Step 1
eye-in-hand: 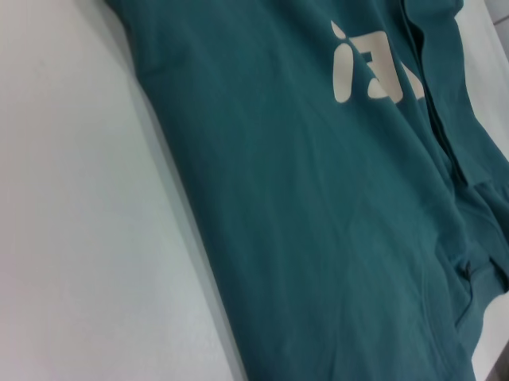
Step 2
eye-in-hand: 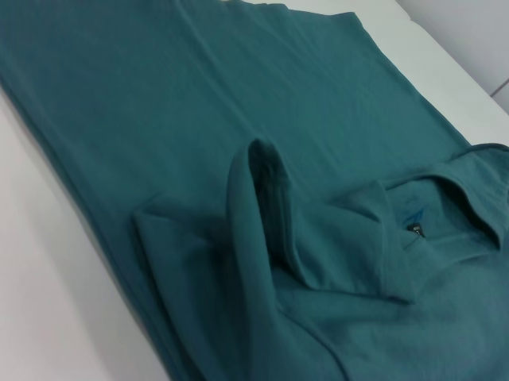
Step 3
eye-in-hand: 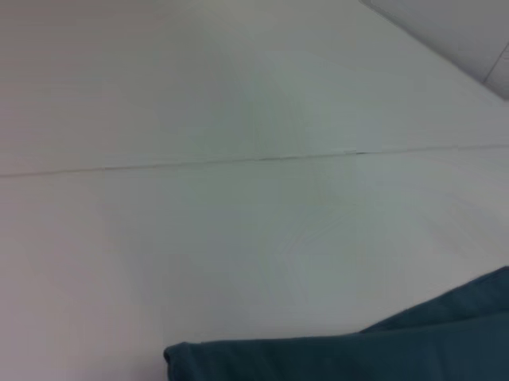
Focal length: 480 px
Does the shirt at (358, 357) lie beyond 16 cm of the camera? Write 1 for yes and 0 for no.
1
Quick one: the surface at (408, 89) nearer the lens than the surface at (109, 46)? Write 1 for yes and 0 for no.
0
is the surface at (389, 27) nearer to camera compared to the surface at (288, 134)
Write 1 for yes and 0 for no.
0
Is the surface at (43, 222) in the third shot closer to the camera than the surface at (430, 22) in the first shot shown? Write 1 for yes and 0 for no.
1
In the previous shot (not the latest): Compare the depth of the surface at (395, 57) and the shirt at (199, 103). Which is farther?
surface at (395, 57)
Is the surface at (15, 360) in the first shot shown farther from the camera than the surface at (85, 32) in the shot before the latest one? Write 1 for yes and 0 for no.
0
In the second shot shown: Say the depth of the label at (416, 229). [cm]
42
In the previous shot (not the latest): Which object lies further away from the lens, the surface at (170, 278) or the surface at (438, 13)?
surface at (438, 13)
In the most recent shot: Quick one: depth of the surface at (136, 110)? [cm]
46
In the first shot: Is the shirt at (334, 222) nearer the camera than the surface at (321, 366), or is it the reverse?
surface at (321, 366)
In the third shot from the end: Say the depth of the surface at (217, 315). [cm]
18
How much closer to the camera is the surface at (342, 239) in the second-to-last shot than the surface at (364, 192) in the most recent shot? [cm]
16
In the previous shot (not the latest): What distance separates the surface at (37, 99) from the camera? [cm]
27
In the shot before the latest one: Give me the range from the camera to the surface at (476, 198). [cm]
50
